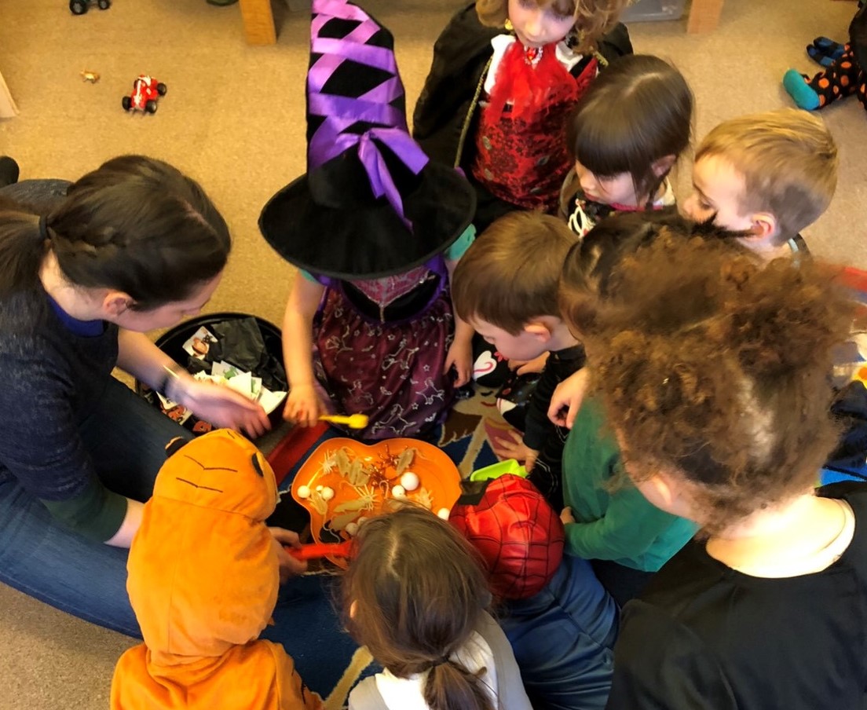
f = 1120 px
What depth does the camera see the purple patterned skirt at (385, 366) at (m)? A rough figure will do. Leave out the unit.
1.63
